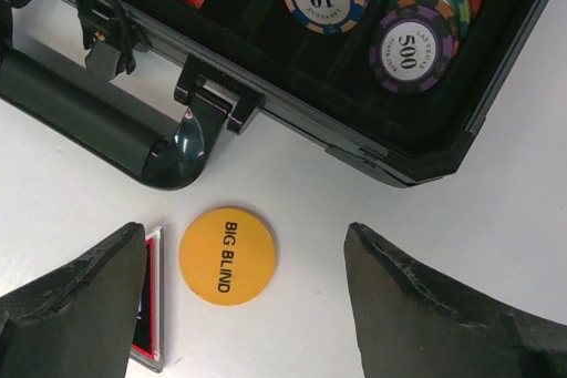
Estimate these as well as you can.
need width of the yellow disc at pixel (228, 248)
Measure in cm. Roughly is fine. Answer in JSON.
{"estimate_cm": 5}

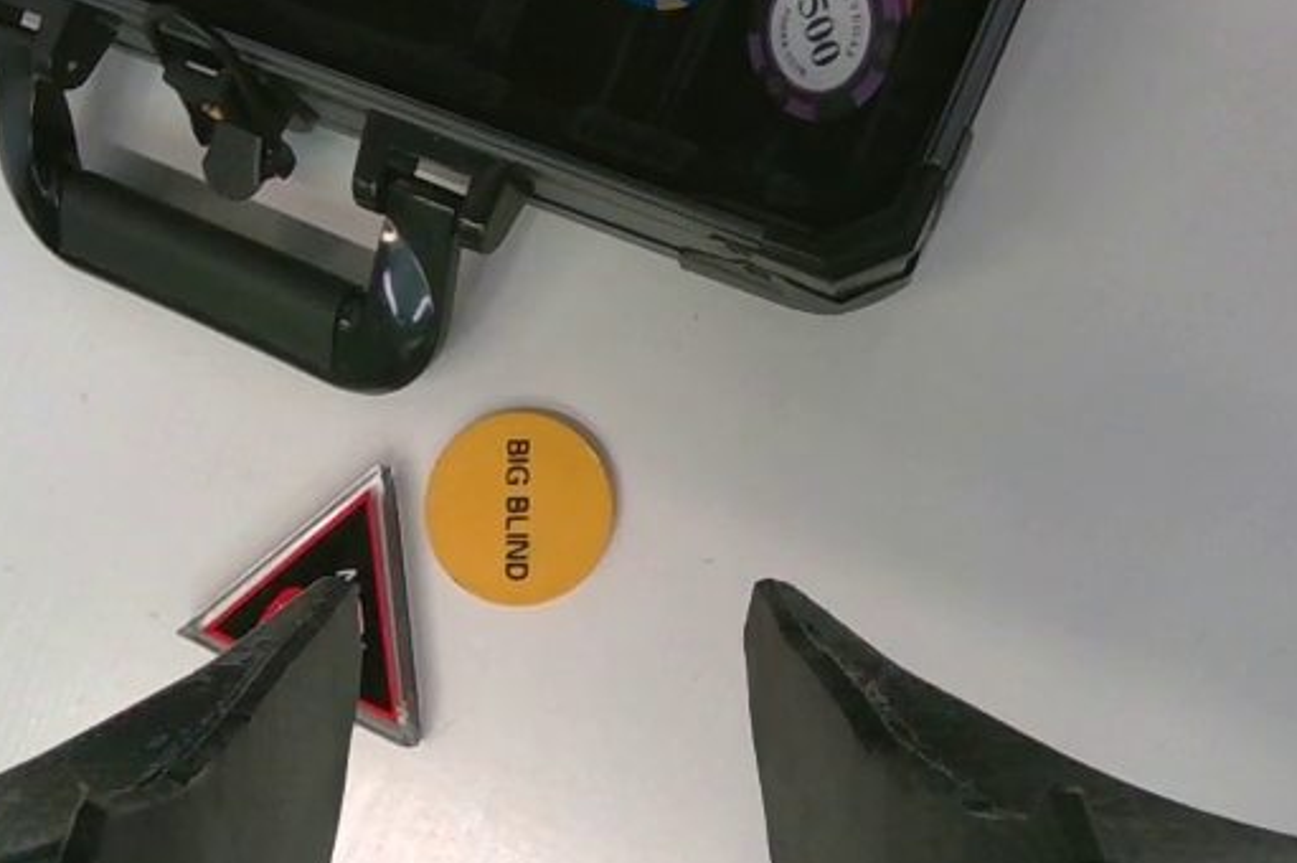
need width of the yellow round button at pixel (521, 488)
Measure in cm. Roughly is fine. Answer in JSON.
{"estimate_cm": 5}

